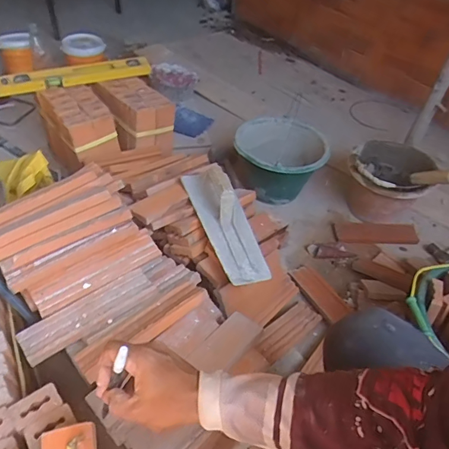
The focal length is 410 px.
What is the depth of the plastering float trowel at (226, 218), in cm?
85.5
